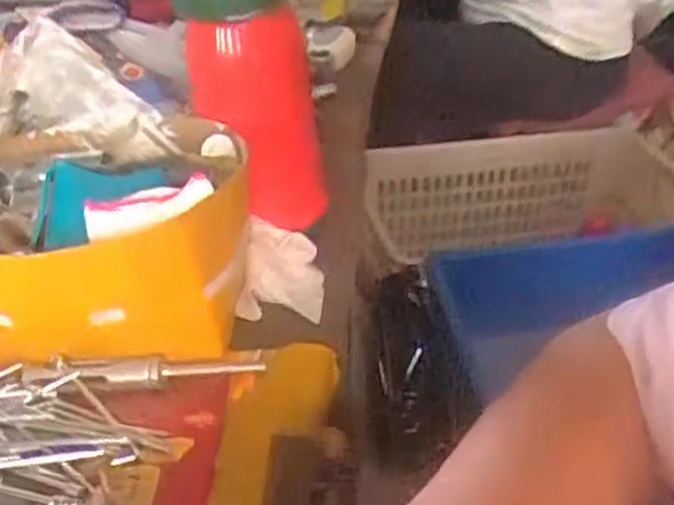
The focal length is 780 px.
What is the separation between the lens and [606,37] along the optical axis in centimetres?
174.1

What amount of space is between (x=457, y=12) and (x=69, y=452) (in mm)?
1160

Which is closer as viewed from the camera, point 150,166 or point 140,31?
point 150,166

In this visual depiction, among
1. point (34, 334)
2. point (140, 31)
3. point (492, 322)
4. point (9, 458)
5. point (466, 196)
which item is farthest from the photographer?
point (466, 196)

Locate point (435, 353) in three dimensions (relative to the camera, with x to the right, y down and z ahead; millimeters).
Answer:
(130, 134, 1041)

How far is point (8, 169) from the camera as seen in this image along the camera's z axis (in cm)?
50.6

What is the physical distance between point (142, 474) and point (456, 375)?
0.719 metres

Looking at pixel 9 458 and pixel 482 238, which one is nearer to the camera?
pixel 9 458

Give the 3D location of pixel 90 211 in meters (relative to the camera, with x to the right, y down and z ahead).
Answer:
(-0.135, -0.022, 0.425)

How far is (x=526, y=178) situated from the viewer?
1413mm

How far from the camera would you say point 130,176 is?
0.452 metres

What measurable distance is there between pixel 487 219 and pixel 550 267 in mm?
368

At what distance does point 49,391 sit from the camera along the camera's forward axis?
0.429 m

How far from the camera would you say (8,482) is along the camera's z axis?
15.09 inches

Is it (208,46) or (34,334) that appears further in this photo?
(208,46)

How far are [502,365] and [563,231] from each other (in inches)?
19.66

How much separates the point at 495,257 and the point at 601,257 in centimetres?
16.0

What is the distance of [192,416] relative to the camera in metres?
0.418

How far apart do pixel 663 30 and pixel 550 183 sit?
0.633 metres

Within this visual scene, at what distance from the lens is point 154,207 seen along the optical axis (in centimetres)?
43.2

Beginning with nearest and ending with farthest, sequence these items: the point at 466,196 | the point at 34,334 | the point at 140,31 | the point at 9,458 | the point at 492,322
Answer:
1. the point at 9,458
2. the point at 34,334
3. the point at 140,31
4. the point at 492,322
5. the point at 466,196

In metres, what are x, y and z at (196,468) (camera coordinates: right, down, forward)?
(-0.070, 0.108, 0.388)

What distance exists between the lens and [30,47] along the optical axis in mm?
487
